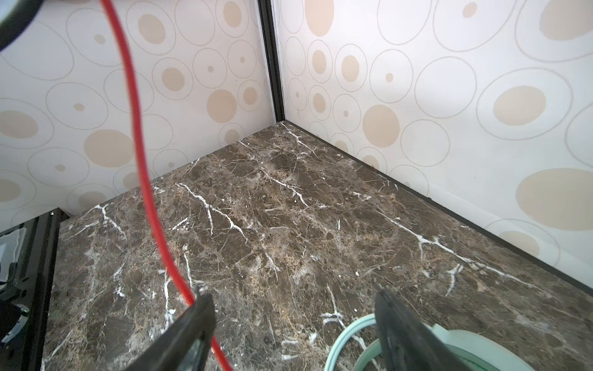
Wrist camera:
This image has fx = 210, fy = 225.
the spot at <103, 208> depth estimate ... 547 mm
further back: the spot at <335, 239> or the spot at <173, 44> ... The spot at <173, 44>
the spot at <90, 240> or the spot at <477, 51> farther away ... The spot at <90, 240>
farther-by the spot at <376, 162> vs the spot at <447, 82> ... 207 mm
